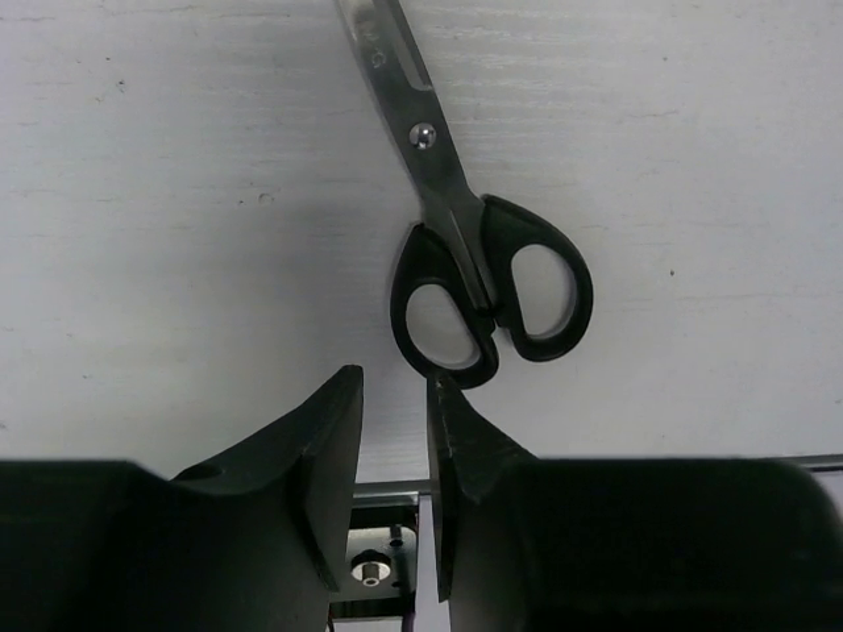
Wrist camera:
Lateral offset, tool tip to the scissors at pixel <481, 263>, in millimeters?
right 26 mm
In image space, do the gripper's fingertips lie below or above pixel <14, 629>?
above
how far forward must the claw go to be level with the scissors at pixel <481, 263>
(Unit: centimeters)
3.1 cm
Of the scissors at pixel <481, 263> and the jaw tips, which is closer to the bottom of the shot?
the jaw tips
